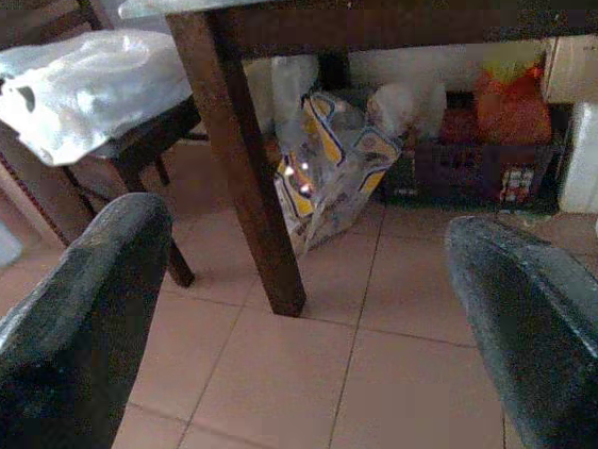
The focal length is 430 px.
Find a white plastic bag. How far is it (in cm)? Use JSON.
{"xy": [79, 90], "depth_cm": 82.4}
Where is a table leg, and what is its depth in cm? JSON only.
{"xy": [216, 75], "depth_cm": 57.7}
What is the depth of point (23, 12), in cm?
102.2
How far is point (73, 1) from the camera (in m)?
1.118
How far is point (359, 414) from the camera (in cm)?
78.7
